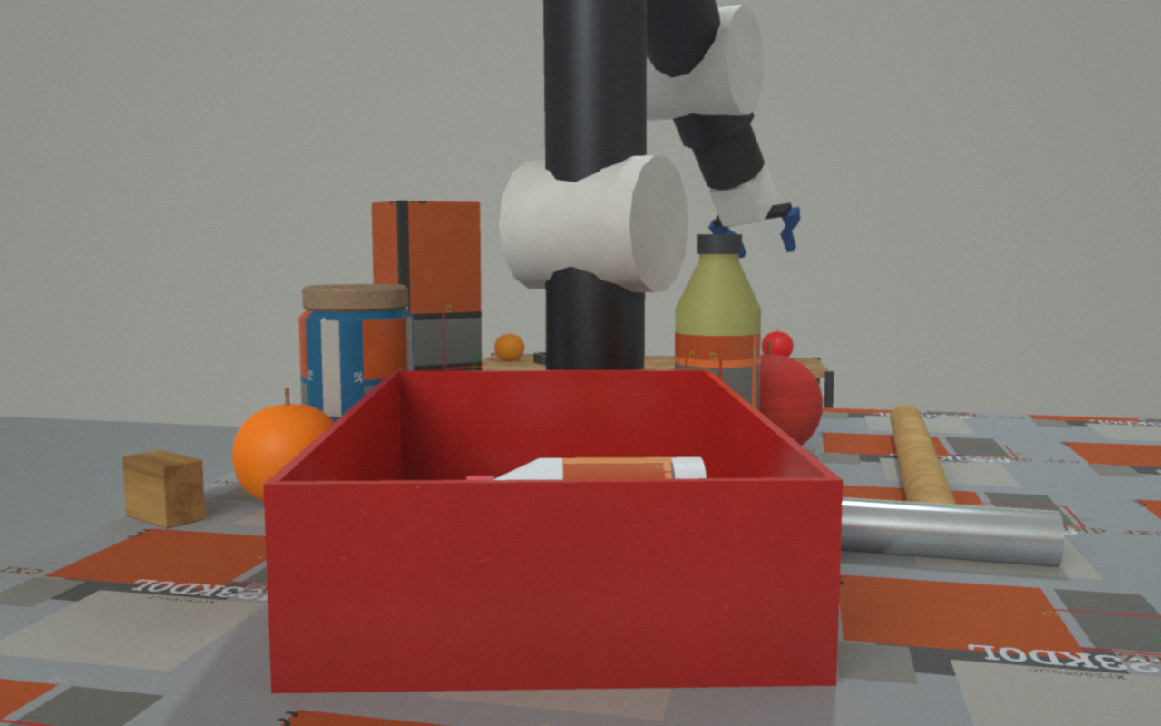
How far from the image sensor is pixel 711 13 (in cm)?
91.8

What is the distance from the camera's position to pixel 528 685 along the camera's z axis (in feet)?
1.187

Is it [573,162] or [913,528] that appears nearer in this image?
[913,528]

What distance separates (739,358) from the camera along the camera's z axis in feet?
2.171

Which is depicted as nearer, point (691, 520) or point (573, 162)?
point (691, 520)

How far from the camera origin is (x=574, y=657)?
361 millimetres

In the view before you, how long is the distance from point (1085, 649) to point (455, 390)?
1.254ft

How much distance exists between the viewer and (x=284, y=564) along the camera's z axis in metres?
0.354

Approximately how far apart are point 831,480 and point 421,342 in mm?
517

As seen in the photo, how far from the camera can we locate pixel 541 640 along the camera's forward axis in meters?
0.360

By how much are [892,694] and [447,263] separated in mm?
552

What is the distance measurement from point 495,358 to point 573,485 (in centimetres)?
211.2

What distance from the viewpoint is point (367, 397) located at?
0.539 meters

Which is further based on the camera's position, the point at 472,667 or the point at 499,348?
the point at 499,348

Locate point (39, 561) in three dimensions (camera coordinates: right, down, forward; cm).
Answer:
(-26.7, 9.8, 50.6)

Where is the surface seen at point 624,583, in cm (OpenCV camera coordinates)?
(1.5, 7.7, 35.8)

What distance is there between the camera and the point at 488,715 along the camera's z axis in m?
0.343
